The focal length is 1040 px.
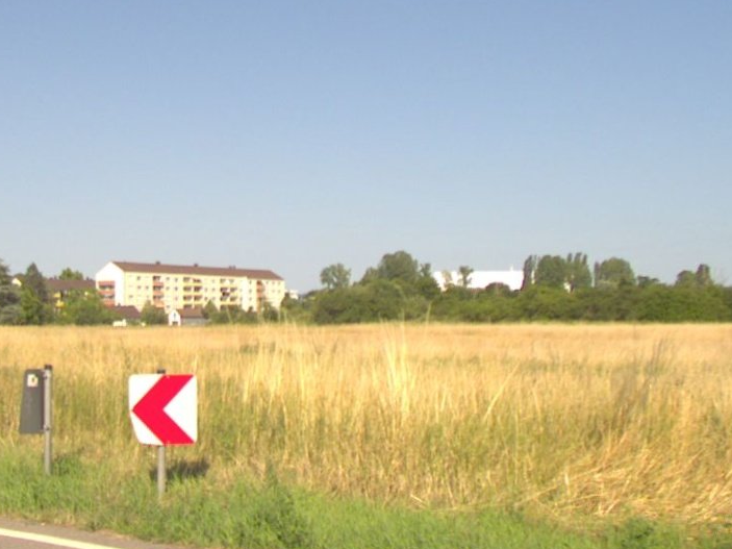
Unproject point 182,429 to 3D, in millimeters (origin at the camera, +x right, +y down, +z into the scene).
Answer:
(-1320, 1088, 7381)

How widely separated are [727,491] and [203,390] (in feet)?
11.5

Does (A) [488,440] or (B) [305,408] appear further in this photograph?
(B) [305,408]

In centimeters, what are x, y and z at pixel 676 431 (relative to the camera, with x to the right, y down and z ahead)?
(211, 108, 780)

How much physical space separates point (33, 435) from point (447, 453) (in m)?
4.12

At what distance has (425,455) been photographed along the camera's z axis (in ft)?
24.9

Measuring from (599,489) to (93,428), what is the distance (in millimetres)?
4465

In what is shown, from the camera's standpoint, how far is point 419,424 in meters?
7.83

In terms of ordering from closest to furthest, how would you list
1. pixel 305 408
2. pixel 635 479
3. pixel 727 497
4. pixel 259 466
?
pixel 727 497 → pixel 635 479 → pixel 259 466 → pixel 305 408

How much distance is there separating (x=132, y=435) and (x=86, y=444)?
0.41 m

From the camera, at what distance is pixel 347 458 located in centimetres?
805

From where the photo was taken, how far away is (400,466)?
7.66 m

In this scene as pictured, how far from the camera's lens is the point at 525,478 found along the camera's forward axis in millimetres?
6941

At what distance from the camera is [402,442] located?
7.75 metres

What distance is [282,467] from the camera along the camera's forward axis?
798 cm

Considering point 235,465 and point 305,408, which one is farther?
point 305,408

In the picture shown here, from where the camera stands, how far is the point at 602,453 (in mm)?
7814

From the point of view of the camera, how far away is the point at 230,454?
8306 mm

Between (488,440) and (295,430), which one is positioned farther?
(295,430)

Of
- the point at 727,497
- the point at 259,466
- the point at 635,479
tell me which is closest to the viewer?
the point at 727,497

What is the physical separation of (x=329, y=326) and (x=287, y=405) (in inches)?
35.1

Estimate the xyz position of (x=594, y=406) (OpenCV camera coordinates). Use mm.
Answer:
(1788, 1053, 8916)

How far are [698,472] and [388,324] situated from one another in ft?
7.65
